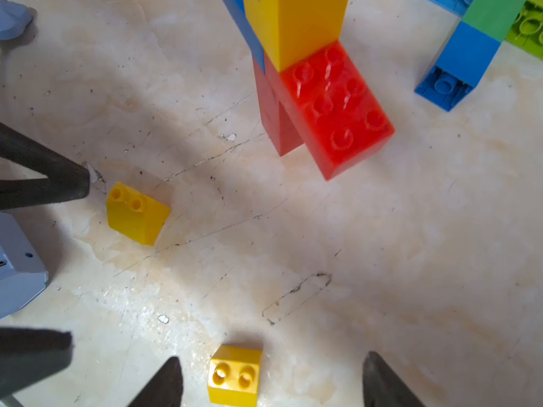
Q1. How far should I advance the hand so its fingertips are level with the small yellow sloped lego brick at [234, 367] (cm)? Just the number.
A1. 4.9

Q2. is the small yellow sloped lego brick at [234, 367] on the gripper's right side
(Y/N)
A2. N

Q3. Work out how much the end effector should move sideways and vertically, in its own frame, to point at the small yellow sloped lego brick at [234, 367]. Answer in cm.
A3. left 2.2; down 6.3

